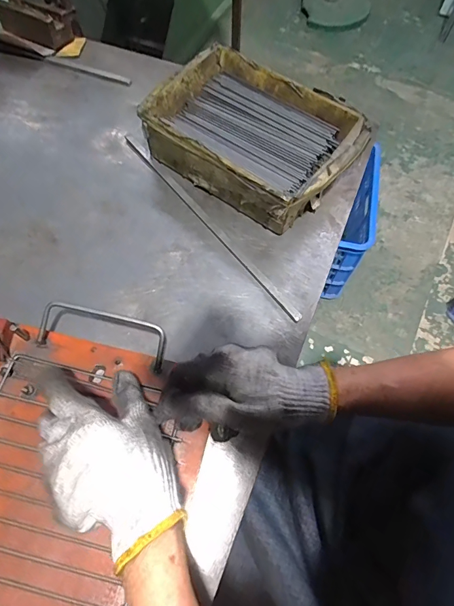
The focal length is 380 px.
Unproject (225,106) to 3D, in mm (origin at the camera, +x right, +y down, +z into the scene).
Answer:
(-2, -266, 518)

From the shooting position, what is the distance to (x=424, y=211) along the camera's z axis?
139.6 centimetres

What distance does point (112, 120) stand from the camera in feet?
1.852

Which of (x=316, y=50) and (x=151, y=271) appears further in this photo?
(x=316, y=50)

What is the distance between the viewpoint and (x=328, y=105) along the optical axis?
48.7 cm

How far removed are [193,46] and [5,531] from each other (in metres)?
2.278

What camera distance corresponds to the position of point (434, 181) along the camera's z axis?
1.447 metres

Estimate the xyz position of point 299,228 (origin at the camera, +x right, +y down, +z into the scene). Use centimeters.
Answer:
(9.4, -9.7, 49.6)

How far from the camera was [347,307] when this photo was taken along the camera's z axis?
122.3 cm

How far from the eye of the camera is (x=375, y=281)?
126.1 centimetres

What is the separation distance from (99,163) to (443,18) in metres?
2.219

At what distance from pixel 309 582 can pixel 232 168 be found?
0.460 meters

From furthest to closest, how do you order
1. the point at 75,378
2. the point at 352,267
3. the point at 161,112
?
1. the point at 352,267
2. the point at 161,112
3. the point at 75,378

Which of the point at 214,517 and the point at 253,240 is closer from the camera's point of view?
the point at 253,240

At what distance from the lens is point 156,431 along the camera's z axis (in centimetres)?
31.1

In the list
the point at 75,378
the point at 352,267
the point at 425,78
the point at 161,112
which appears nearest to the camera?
the point at 75,378

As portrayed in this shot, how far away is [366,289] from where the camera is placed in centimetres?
125.2

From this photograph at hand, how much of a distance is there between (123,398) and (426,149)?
162.3 centimetres

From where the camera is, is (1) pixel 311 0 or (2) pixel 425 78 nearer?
(2) pixel 425 78

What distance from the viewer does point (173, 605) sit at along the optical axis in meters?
0.237

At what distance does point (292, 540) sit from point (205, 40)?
2.254 meters

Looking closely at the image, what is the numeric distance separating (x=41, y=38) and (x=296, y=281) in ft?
1.921

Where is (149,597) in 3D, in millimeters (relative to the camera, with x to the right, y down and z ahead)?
(-49, 185, 240)
